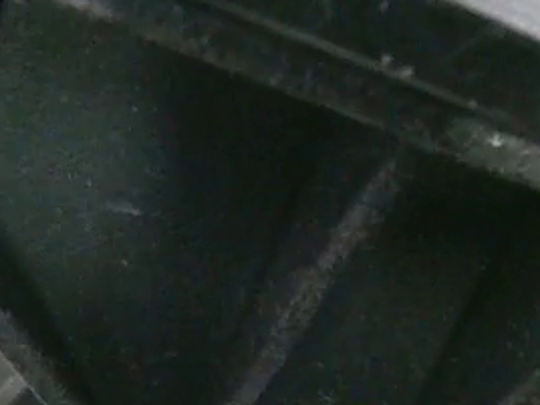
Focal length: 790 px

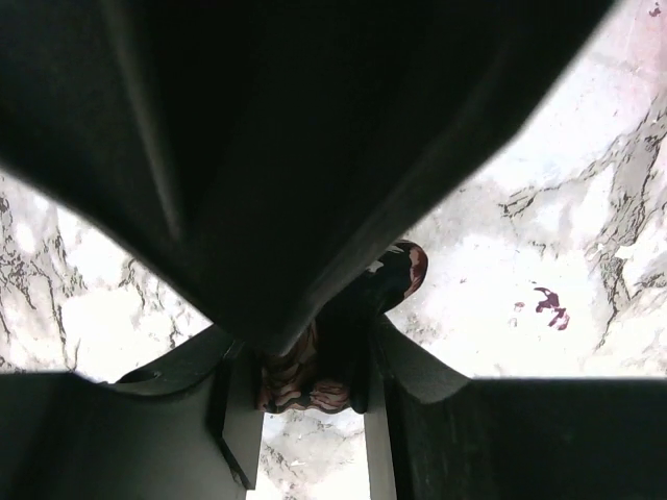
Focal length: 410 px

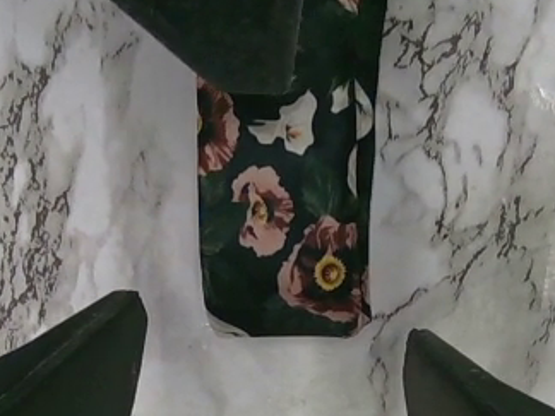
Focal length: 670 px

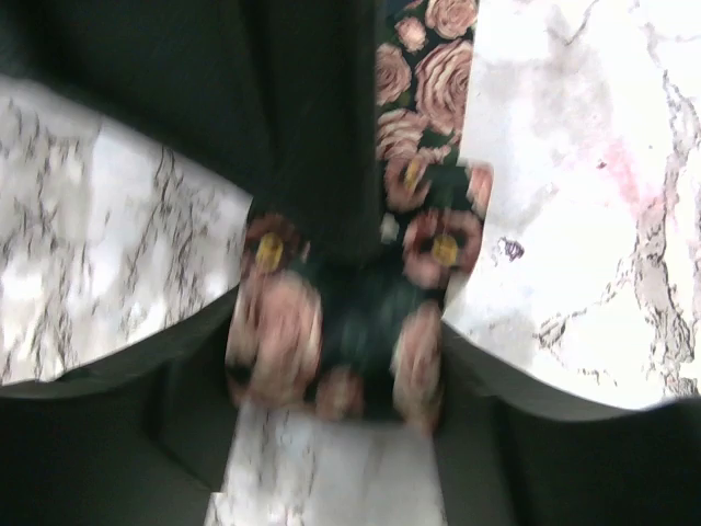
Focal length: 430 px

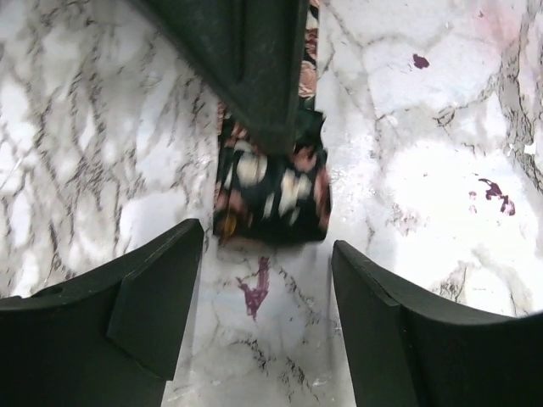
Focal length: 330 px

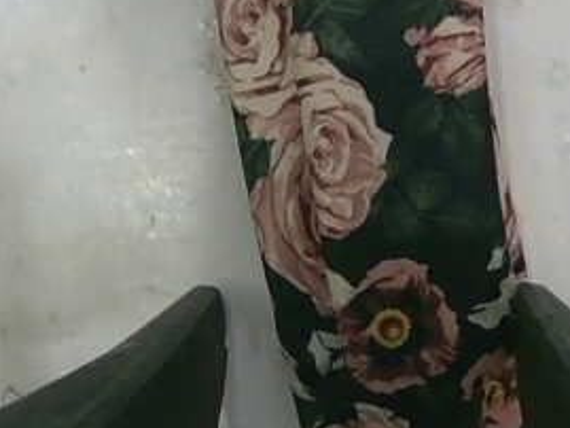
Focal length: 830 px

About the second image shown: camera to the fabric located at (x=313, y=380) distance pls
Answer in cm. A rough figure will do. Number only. 11
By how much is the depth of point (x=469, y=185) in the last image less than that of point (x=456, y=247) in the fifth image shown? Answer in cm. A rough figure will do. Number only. 3
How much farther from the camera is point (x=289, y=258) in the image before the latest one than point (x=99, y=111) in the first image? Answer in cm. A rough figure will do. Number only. 9
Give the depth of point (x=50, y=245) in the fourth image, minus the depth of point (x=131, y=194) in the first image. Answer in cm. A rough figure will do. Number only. 9
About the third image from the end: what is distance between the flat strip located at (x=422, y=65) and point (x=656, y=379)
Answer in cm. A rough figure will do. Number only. 14
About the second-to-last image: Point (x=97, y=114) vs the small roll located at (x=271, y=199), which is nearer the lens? small roll located at (x=271, y=199)
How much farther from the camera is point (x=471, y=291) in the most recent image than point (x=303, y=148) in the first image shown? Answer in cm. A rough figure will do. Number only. 8
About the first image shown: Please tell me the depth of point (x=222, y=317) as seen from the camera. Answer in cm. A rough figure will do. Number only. 7
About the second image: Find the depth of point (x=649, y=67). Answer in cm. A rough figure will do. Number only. 13
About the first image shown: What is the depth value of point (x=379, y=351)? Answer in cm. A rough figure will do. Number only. 7
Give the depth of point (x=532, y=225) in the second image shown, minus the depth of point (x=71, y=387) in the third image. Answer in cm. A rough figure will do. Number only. 4
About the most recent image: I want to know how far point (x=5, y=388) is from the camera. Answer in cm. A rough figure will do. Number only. 16
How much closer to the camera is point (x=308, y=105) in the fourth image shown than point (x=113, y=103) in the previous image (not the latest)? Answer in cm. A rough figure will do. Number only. 7
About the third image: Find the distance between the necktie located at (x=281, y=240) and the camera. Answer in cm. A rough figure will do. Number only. 14
